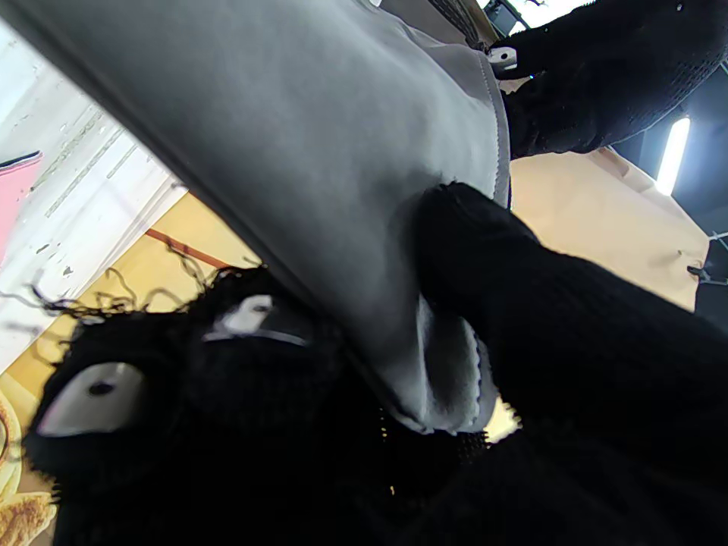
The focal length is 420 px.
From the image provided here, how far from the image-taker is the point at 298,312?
78 millimetres

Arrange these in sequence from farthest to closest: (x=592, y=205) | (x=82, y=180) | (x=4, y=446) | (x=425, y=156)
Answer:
(x=592, y=205) > (x=4, y=446) > (x=82, y=180) > (x=425, y=156)

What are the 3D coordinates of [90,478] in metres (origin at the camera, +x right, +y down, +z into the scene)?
(-0.039, 0.030, 0.057)

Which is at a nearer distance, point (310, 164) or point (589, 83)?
point (310, 164)

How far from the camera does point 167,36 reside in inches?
2.42

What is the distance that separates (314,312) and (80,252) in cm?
41.3

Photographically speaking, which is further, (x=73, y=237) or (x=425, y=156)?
(x=73, y=237)

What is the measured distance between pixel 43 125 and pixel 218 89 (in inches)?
8.44

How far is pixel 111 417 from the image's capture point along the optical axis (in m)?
0.059

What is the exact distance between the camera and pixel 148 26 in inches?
2.36

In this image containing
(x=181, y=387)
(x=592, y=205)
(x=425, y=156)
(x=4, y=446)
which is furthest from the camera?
(x=592, y=205)

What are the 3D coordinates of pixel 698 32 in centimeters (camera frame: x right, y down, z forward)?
(14.9, -10.7, 19.4)

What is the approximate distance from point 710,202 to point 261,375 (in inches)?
154.18

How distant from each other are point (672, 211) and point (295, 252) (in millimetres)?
1349

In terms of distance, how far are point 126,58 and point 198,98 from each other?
11 mm

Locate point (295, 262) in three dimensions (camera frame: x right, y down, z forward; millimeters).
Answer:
(-13, -2, 79)

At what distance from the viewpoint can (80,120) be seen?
0.777ft

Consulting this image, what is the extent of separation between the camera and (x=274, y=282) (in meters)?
0.083

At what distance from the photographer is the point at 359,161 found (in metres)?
0.087

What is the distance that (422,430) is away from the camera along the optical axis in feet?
0.307

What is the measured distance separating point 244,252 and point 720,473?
58.1cm

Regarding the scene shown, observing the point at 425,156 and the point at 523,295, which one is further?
the point at 425,156

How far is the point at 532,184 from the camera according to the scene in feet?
2.986
